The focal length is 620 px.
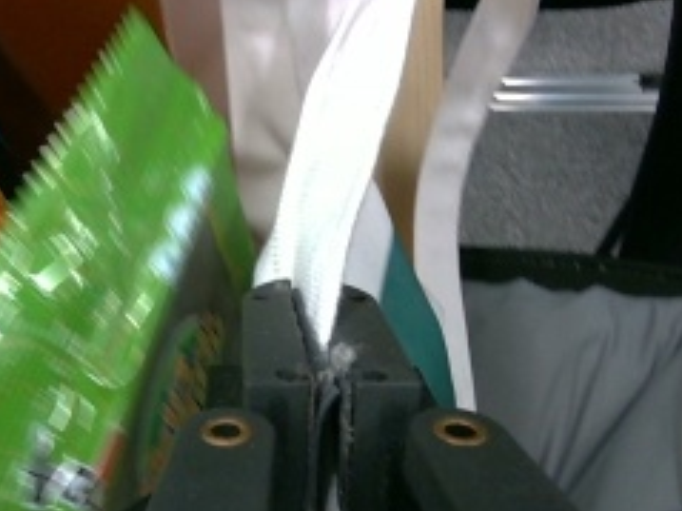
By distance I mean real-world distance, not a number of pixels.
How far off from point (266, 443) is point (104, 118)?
0.306ft

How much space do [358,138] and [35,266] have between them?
6.5cm

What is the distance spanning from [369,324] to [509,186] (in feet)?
3.270

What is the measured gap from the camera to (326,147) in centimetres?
11.9

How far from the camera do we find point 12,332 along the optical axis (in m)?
0.105

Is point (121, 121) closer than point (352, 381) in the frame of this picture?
No

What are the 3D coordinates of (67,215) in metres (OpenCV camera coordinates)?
(-0.055, -0.008, 0.119)

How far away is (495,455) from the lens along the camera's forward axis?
0.068 meters

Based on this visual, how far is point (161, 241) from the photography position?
0.456ft

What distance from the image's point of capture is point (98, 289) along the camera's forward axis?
0.401 ft

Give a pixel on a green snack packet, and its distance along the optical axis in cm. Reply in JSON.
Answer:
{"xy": [81, 301], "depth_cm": 11.8}

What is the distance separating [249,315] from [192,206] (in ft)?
0.204

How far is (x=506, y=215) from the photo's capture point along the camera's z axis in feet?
3.359

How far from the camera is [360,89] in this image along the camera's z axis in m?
0.114

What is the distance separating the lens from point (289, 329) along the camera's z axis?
0.299 feet

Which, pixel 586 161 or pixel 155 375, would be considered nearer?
pixel 155 375

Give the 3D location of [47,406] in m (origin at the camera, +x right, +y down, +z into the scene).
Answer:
(-0.055, 0.028, 0.108)

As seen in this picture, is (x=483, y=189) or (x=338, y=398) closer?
(x=338, y=398)
